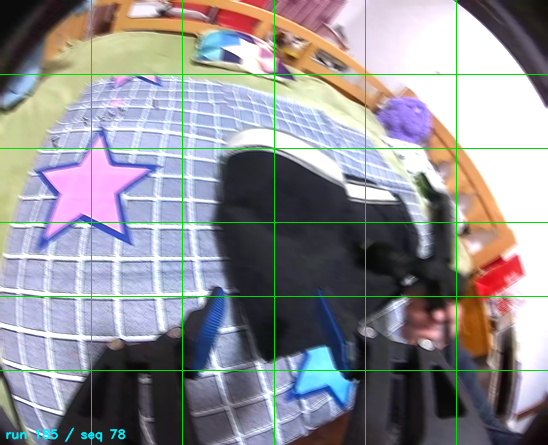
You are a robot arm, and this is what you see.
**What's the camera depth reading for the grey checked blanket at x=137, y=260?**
It's about 0.176 m away.

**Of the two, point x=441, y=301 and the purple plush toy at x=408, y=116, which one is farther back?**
The purple plush toy at x=408, y=116 is further away.

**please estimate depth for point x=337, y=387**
Approximately 0.207 m.

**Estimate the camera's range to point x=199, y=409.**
Maybe 0.135 m.

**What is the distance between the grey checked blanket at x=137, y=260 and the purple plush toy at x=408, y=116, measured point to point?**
My estimate is 1.495 m.

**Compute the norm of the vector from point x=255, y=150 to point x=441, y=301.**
roughly 0.282 m

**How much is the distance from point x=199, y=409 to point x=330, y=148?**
About 0.553 m.

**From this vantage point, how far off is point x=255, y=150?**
It's about 0.236 m away.

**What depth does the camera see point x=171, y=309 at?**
It's about 0.172 m away.

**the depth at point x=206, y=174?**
The depth is 0.270 m.

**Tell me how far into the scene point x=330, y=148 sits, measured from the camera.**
0.479 m, roughly.

